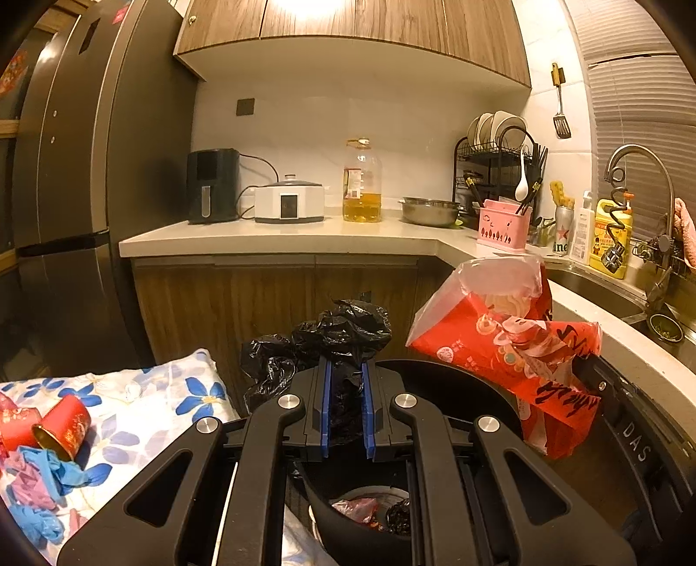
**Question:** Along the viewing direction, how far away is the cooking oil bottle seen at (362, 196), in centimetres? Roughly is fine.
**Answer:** 99 centimetres

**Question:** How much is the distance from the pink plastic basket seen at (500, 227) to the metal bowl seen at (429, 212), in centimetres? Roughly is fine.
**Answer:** 40 centimetres

